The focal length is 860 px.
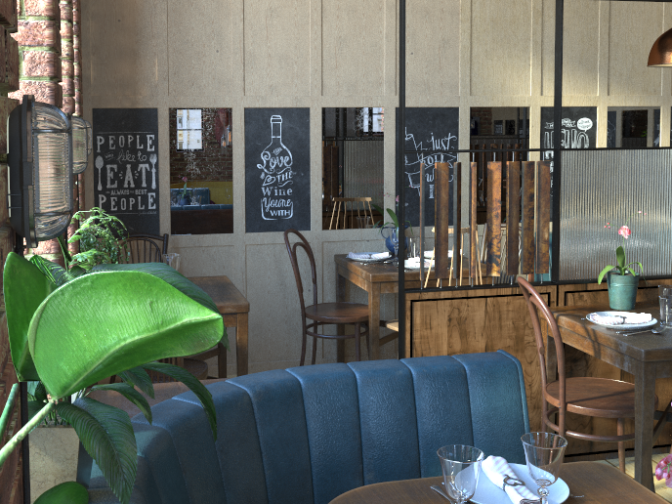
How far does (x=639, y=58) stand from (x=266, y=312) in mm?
3030

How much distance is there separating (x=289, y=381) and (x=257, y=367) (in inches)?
117

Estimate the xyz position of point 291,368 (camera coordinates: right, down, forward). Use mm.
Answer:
(-132, 343, 2576)

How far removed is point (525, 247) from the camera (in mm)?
3839

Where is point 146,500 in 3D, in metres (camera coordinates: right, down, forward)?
(-0.38, 0.49, 1.74)

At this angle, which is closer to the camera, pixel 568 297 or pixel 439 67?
pixel 568 297

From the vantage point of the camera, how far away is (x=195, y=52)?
16.5ft

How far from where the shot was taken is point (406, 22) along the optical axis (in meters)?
5.36

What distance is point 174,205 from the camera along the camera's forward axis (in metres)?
5.14

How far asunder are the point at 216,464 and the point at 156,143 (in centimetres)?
316

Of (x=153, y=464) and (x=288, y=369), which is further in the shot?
(x=288, y=369)

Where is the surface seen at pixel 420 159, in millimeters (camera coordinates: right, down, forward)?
(539, -593, 5512)

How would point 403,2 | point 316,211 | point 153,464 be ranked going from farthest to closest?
point 316,211 → point 403,2 → point 153,464

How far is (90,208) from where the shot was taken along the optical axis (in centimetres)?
500

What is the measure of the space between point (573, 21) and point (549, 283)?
2.51m

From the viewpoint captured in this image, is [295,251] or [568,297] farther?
[295,251]

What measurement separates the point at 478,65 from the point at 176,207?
2132mm

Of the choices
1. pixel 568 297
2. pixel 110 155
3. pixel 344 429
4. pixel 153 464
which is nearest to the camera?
pixel 153 464

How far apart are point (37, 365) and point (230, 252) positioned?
16.2 ft

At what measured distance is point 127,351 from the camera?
372 millimetres

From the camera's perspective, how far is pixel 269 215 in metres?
5.30

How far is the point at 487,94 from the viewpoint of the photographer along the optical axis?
5576 millimetres

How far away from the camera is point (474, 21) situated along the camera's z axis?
5480 millimetres
